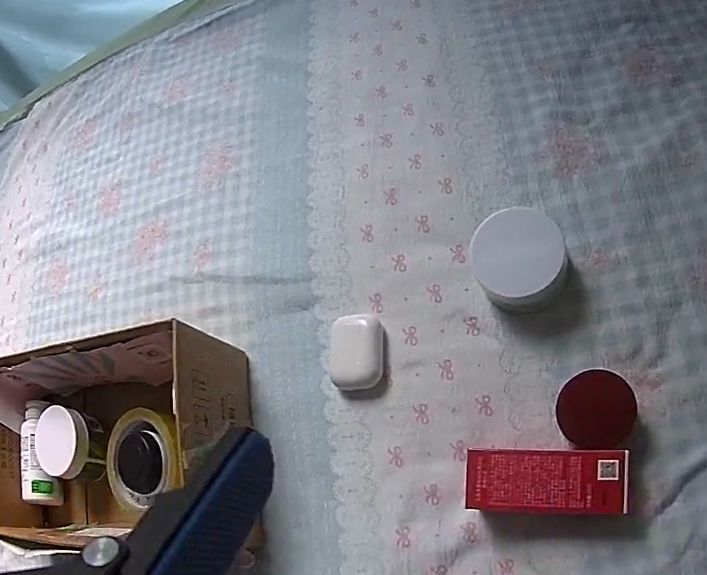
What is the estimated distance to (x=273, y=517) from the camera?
39.5 cm

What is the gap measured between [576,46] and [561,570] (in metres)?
0.421

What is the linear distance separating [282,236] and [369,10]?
0.873 feet

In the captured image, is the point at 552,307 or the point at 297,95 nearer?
the point at 552,307

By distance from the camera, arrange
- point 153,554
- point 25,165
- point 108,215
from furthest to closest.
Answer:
1. point 25,165
2. point 108,215
3. point 153,554

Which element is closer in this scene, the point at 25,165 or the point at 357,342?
the point at 357,342

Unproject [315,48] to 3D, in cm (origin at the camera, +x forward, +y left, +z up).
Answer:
(54.6, 5.0, 24.9)

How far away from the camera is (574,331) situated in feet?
1.141

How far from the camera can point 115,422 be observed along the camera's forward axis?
487 mm

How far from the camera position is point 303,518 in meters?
0.385

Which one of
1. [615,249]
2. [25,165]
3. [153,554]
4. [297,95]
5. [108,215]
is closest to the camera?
[153,554]

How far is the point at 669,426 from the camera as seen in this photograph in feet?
0.980

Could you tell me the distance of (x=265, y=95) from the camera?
54.9 centimetres

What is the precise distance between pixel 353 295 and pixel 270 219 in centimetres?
11.5

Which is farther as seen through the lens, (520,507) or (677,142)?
(677,142)

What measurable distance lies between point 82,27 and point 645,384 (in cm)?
116.2

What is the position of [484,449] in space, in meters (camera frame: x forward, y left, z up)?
(0.314, -0.075, -0.098)

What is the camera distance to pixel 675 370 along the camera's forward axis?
1.014 feet

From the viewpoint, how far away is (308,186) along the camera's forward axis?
0.481 metres

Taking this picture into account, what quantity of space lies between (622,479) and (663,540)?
5.9 centimetres

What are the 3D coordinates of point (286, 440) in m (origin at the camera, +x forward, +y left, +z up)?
(0.411, 0.055, -0.116)

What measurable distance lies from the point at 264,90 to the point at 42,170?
15.87 inches

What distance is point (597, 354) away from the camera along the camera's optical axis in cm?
33.6
